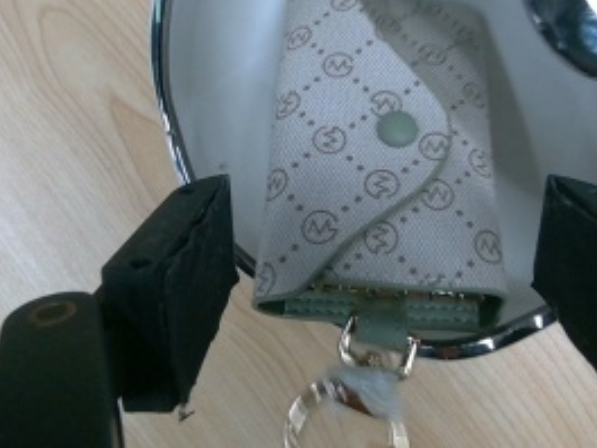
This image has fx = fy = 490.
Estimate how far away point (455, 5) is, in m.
0.164
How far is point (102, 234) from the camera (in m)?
0.199
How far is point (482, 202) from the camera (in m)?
0.111
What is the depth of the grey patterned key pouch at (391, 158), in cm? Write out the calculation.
Real span ≈ 5.2 cm
Endpoints: (273, 145), (490, 170)
Span in pixels = sqrt((490 - 273)^2 + (170 - 145)^2) = 218 px
Depth = focal length * real span / span in pixels = 490 * 5.2 / 218 = 11.7 cm
